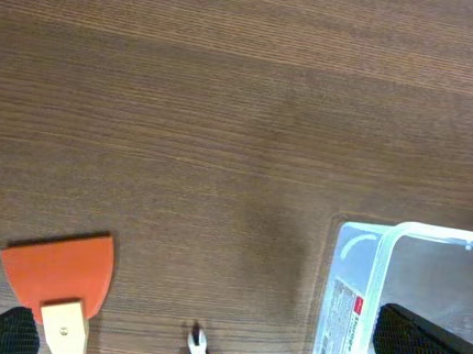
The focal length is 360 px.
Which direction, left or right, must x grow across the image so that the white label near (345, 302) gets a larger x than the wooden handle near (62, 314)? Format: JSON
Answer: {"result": "right"}
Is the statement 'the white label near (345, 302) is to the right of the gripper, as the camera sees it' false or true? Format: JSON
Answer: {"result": "true"}
